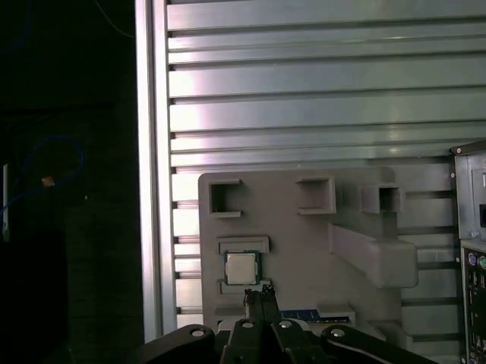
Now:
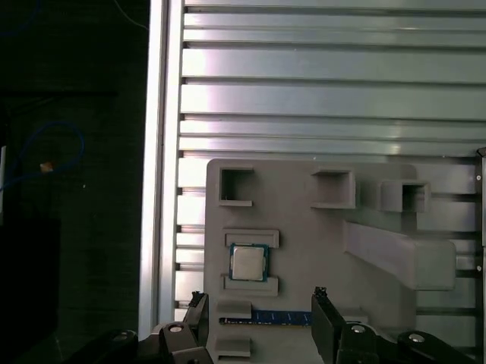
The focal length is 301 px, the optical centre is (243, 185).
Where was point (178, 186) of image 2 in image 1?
[172, 200]
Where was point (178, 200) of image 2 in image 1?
[173, 213]
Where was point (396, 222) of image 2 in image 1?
[377, 222]
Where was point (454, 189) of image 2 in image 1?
[431, 187]
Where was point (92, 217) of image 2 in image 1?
[96, 227]
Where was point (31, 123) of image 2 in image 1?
[31, 140]
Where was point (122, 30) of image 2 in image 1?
[114, 42]
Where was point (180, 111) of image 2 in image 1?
[170, 130]
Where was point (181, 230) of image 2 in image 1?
[178, 241]
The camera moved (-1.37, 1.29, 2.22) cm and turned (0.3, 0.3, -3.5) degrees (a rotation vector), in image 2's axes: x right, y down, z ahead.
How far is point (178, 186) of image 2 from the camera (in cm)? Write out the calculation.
Match in image 1: (172, 200)
Lens distortion: small
Without the rotation = (172, 200) rotated by (-0.3, -0.3, 3.5) degrees = (169, 197)
Disparity in y = 197 - 186 = 11 px
Pixels from centre = 197 - 185 = 12 px
Depth = (focal length * move down - pixels from centre * move ahead) / disparity = (301 * 1.29 - 12 * 2.22) / 11 = (388.29 - 26.64) / 11 = 361.65 / 11 = 32.9 cm
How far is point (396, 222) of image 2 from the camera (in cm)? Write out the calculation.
Match in image 1: (377, 222)
Lens distortion: small
Without the rotation = (377, 222) rotated by (-0.3, -0.3, 3.5) degrees = (373, 232)
Disparity in x = 373 - 396 = -23 px
Pixels from centre = 373 - 243 = 130 px
Depth = (focal length * move right - pixels from centre * move ahead) / disparity = (301 * (-1.37) - 130 * 2.22) / (-23) = (-412.37 - 288.6) / (-23) = -700.97 / (-23) = 30.5 cm
